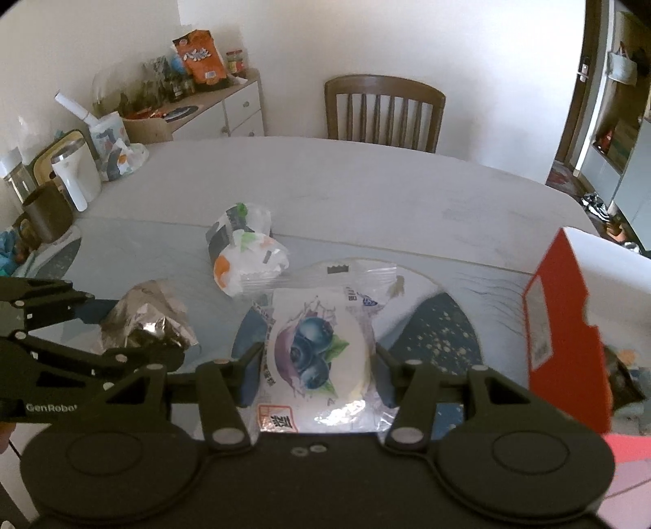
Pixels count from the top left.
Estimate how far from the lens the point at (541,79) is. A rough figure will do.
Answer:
approximately 64 cm
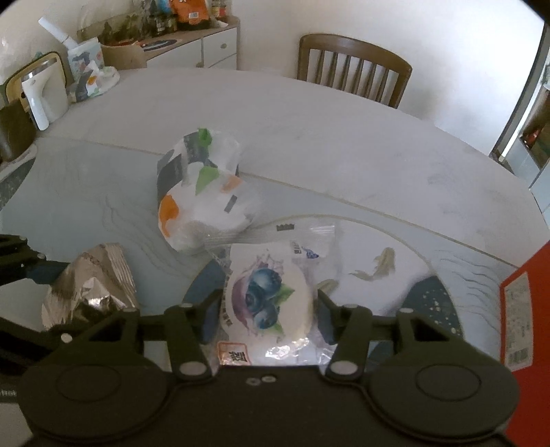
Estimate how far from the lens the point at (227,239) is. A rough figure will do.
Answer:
approximately 19 cm
